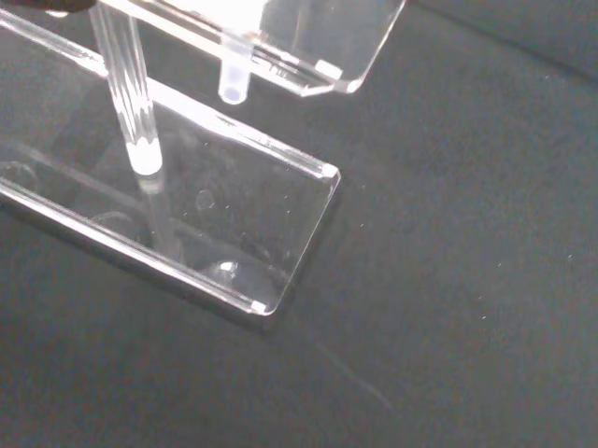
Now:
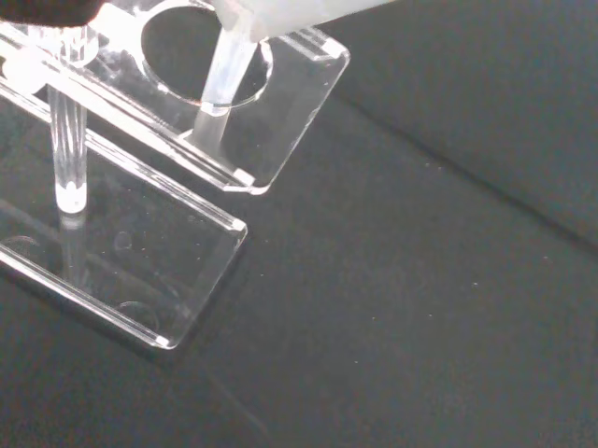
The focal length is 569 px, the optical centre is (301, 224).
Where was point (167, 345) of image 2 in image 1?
[264, 311]
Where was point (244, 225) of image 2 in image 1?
[336, 170]
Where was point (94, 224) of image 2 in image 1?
[173, 185]
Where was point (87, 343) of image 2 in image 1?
[179, 313]
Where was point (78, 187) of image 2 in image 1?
[149, 142]
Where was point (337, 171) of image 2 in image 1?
[438, 98]
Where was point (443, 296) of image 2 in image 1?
[582, 231]
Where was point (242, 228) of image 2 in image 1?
[334, 173]
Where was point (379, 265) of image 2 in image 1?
[500, 202]
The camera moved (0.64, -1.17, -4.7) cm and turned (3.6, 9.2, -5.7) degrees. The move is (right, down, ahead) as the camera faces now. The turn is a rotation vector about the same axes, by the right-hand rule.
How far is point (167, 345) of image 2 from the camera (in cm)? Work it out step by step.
In image 1: (264, 311)
Lens distortion: small
With the camera's turn undone = (264, 311) rotated by (-3.6, -9.2, 5.7) degrees = (159, 342)
Shift in x = 159 - 167 = -8 px, too small to triangulate
Depth by eye ≈ 33.4 cm
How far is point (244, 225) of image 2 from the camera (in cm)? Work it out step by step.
In image 1: (336, 170)
Lens distortion: small
With the camera's turn undone = (336, 170) rotated by (-3.6, -9.2, 5.7) degrees = (248, 205)
Shift in y = 205 - 225 = -20 px
Pixels from centre = 205 - 224 = -19 px
Depth = (focal length × move down - pixels from centre × move ahead) / shift = (569 × (-1.17) - (-19) × (-4.7)) / (-20) = (-665.73 - 89.3) / (-20) = -755.03 / (-20) = 37.8 cm
